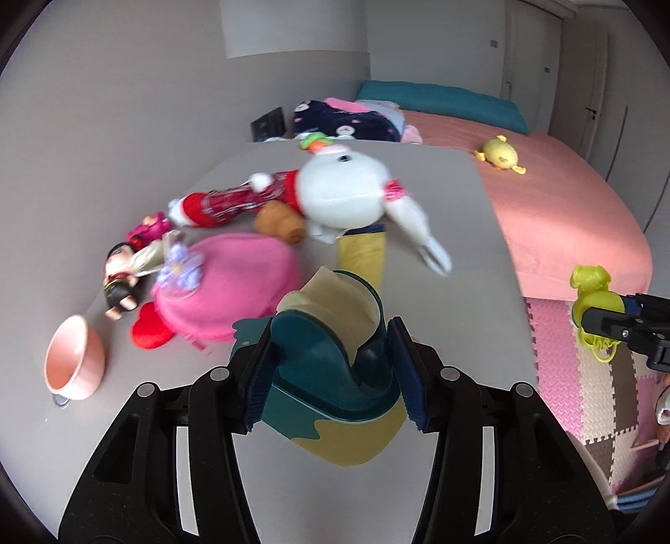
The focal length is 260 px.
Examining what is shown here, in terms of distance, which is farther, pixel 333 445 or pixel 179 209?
pixel 179 209

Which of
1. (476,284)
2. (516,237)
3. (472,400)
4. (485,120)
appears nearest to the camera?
(472,400)

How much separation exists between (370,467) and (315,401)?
0.078 metres

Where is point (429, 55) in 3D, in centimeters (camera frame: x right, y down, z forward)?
(98.9, -226.1, 193.5)

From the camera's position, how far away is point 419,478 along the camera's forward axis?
113 mm

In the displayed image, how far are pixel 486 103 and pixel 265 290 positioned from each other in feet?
7.162

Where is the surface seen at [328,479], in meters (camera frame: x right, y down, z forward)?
(-0.005, 0.130, 0.118)

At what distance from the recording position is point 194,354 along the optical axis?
0.592 feet

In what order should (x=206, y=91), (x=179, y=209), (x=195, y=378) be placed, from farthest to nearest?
(x=206, y=91) > (x=179, y=209) > (x=195, y=378)

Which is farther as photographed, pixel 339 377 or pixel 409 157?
pixel 409 157

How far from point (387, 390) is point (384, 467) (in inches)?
2.99

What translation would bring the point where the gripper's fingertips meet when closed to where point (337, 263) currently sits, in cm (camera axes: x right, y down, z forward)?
(0.1, -3.8, 10.9)

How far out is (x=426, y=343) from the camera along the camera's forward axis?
180 mm

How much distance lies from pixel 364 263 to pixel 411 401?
0.533 feet

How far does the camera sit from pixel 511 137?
1.358 meters

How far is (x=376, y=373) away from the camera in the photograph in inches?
3.81

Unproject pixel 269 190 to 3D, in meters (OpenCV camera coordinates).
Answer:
(-0.057, -0.065, 0.208)

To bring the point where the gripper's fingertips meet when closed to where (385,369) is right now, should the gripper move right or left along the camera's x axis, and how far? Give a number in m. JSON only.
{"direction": "right", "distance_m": 0.020}

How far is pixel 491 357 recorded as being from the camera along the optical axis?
0.538 feet

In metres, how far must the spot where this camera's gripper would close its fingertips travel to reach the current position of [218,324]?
0.075

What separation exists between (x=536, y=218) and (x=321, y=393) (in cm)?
102.4

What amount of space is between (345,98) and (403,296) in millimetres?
1529

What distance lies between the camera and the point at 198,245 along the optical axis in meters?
0.199

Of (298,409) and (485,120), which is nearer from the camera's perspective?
(298,409)

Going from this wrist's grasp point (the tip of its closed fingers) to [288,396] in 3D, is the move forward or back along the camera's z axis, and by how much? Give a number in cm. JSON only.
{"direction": "back", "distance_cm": 3.1}

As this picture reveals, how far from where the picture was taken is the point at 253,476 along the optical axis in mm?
118

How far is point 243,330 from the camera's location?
0.123 m
